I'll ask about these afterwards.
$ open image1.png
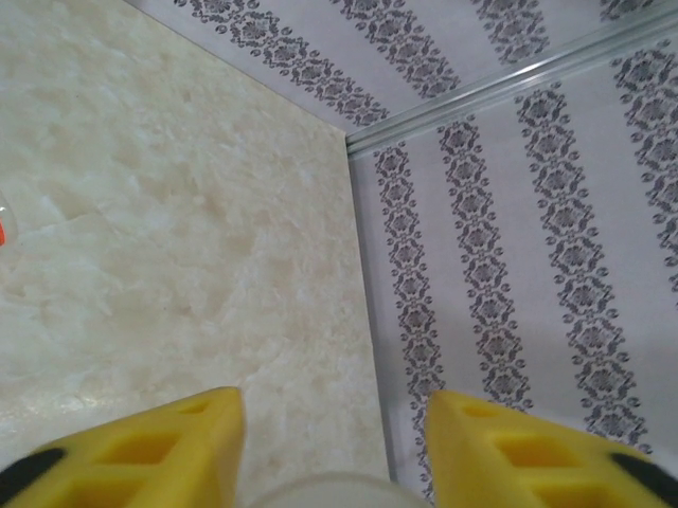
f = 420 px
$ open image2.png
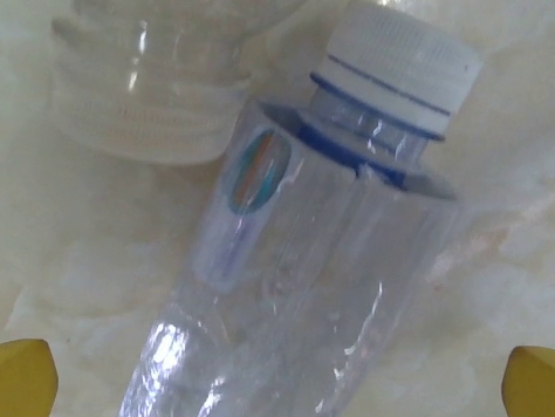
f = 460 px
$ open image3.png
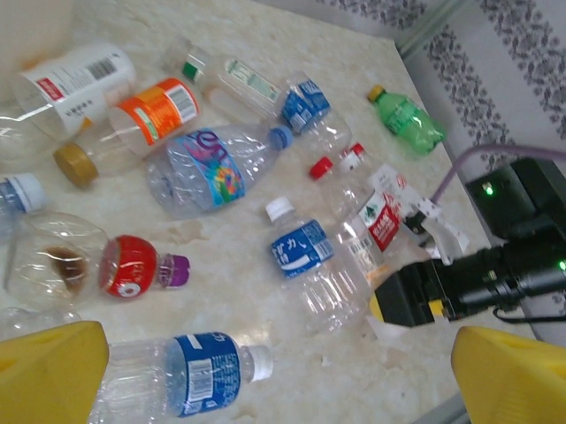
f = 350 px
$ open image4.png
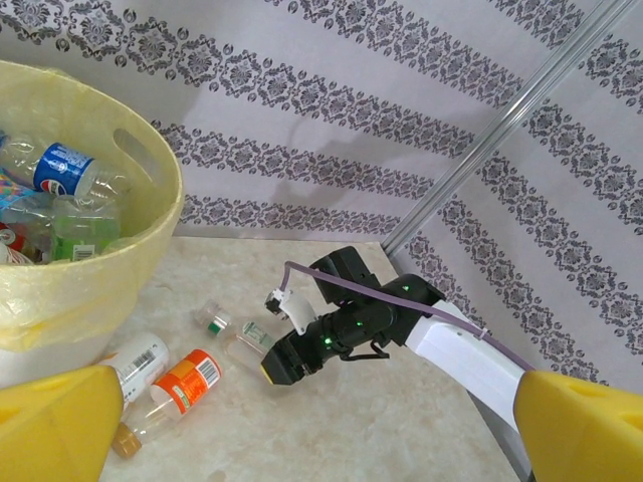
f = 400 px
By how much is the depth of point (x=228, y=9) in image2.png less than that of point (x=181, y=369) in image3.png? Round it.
0.15m
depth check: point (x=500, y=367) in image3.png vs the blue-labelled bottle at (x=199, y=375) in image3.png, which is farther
The blue-labelled bottle at (x=199, y=375) in image3.png
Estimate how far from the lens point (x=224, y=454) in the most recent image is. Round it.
0.54m
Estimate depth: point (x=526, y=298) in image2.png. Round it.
0.15m
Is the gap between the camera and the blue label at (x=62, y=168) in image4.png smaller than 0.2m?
Nope
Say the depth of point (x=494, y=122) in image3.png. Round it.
0.69m
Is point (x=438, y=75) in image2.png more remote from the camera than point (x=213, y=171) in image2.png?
Nope
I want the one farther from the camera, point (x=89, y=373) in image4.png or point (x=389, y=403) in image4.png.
Point (x=389, y=403) in image4.png
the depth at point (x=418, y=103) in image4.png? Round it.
0.72m
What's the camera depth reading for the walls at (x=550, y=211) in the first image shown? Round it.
0.63m
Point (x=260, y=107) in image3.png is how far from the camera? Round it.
0.44m
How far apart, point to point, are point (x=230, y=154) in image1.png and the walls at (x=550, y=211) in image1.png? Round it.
0.48m
